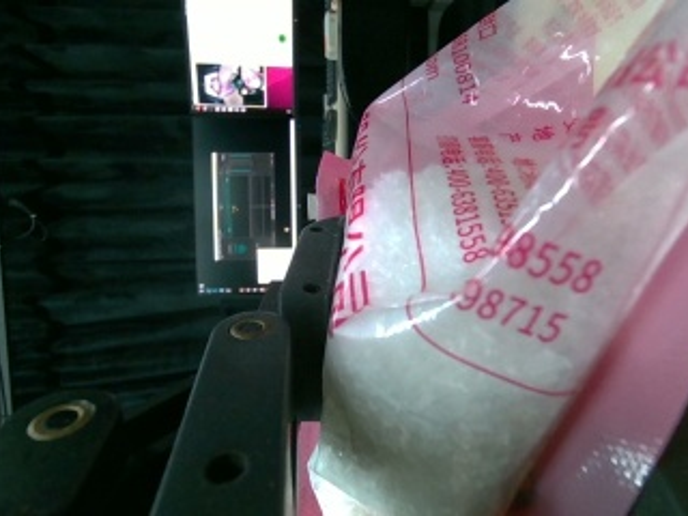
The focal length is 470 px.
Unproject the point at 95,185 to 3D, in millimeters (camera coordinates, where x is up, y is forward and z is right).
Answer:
(346, 2319, -1183)

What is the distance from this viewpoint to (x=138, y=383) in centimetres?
241.2

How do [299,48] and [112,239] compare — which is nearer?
[299,48]

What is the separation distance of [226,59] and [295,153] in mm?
498

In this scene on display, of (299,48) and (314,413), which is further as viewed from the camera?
(299,48)

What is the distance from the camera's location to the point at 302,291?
96 millimetres

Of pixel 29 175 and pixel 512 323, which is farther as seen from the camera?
pixel 29 175

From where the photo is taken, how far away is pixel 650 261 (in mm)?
56

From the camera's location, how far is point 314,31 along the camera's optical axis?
6.675 feet

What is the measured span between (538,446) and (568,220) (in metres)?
0.032

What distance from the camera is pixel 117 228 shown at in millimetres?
2341

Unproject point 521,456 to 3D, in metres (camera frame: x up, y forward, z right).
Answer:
(-0.028, 0.065, 0.025)

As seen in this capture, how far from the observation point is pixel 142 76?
2.258m

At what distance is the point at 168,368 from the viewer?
7.889 ft

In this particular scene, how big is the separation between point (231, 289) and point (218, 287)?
5.8cm

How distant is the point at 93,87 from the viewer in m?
2.265

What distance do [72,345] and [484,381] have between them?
2727 mm
